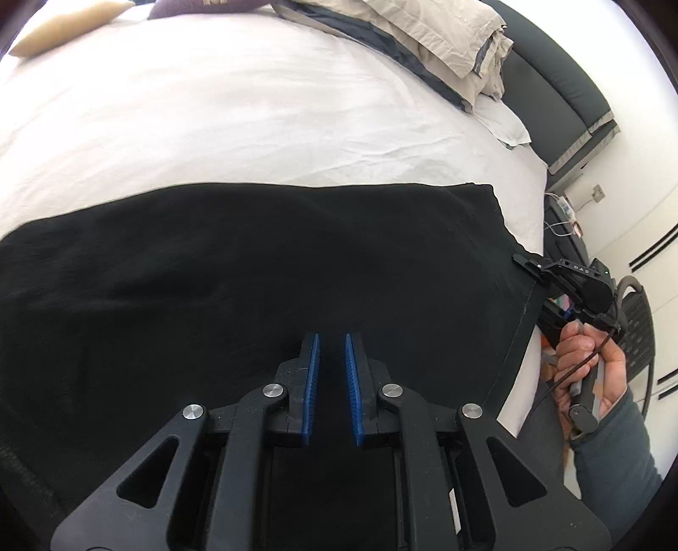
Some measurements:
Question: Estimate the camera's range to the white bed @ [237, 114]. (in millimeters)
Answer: 248mm

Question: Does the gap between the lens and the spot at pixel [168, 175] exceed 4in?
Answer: yep

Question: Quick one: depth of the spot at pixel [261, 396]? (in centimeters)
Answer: 7.5cm

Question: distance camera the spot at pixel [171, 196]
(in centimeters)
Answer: 15.3cm

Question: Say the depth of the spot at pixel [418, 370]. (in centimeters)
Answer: 17.8cm

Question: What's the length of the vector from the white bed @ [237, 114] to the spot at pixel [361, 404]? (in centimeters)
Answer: 30.8cm

